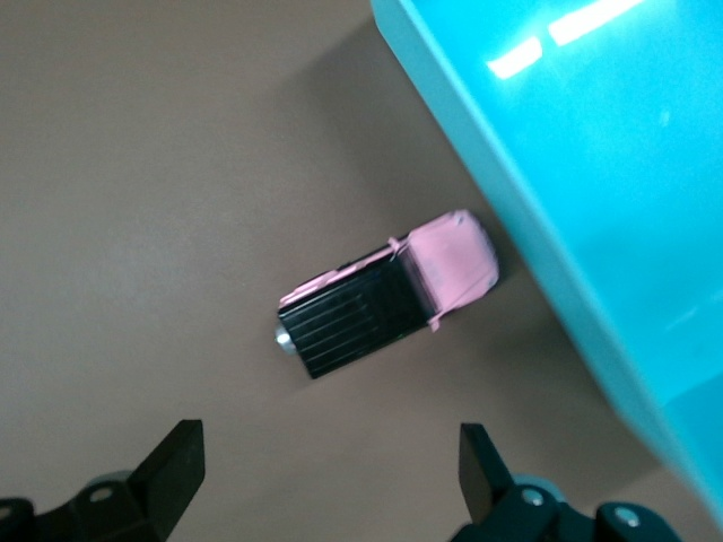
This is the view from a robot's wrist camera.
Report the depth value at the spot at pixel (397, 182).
26.2 cm
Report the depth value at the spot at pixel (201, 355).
27.7 cm
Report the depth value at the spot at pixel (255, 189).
26.6 cm
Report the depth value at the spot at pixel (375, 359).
27.2 cm
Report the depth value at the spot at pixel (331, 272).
25.8 cm
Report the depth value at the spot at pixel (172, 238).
27.1 cm
